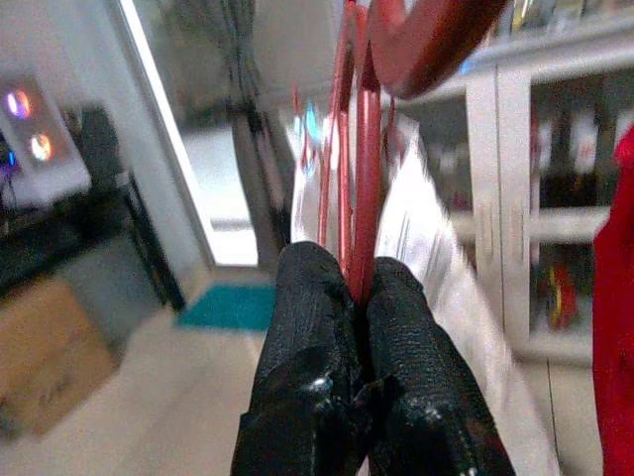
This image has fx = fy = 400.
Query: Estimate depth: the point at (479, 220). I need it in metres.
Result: 0.989 metres
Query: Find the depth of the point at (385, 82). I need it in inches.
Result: 2.6 inches
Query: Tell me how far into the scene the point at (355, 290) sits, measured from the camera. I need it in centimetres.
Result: 7.7 centimetres
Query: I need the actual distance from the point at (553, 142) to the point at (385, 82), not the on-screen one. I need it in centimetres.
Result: 99.8 centimetres
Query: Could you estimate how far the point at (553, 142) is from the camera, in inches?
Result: 35.4 inches
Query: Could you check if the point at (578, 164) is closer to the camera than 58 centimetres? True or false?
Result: false
